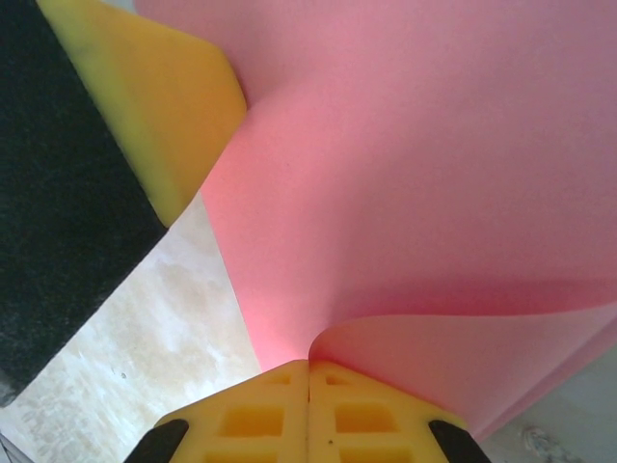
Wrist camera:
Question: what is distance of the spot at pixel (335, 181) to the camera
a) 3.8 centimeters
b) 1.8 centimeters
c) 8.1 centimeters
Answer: c)

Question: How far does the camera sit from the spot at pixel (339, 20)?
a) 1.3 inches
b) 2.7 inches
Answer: b)

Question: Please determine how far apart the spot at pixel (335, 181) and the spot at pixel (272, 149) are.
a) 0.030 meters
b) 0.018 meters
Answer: b)

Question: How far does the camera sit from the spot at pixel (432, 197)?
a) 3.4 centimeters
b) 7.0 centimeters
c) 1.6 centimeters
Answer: b)

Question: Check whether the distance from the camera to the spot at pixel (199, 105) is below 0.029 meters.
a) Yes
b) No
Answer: b)

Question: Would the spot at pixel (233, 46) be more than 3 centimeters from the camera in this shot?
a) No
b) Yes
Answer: b)

